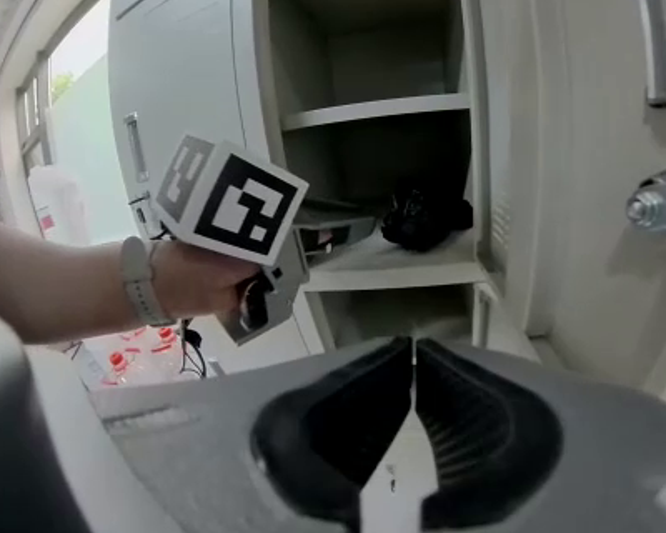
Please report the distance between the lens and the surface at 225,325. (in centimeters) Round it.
About 25 cm.
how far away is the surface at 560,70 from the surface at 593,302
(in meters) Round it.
Around 0.14 m, point to point.
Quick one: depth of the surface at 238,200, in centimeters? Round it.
The surface at 238,200 sits about 16 cm away.
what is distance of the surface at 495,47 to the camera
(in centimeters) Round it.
Maybe 14 cm.
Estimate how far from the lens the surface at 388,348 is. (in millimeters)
I'd estimate 101 mm.
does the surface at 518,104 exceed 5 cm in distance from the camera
yes
